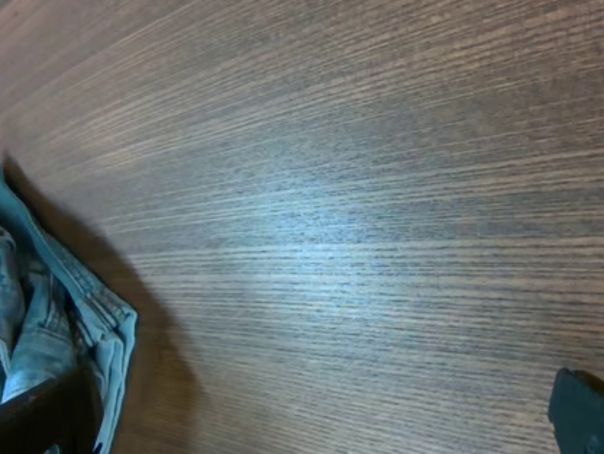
Q1. Distance between the surface at (209, 250) and the surface at (77, 219) please
Roughly is fine.
A1. 5 inches

Q2. Quick check: how far is the surface at (6, 52) from the surface at (422, 197)? Roughly is fine.
A2. 16 inches

Q3. What's the range from the camera to the surface at (422, 197)? Roughly is fine.
A3. 6 inches

Q4. Out of the surface at (459, 2) and the surface at (209, 132), which is closer in?
A4. the surface at (459, 2)

Q5. From where this photo was taken, how far away is the surface at (77, 219)? Roughly is fine.
A5. 13 inches

